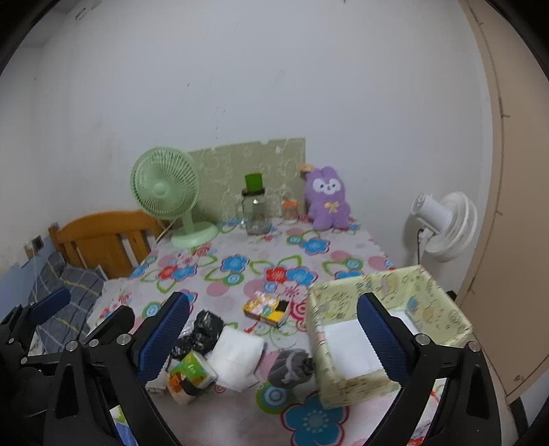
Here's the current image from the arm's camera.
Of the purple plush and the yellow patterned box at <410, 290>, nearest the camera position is the yellow patterned box.
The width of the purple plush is 13 centimeters.
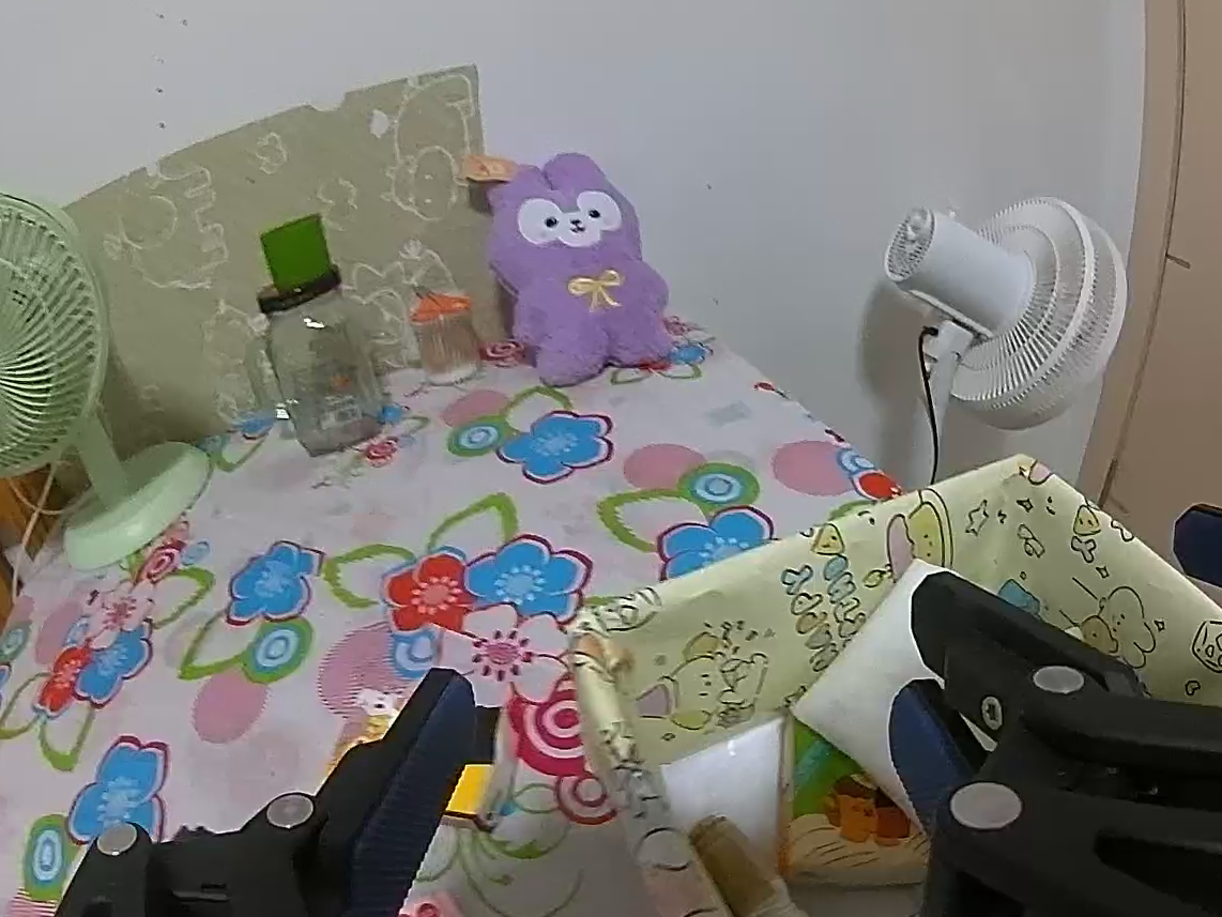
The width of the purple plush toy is 12 centimeters.
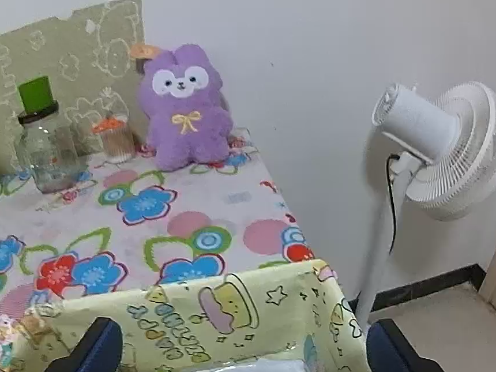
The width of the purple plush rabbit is 12 centimeters.
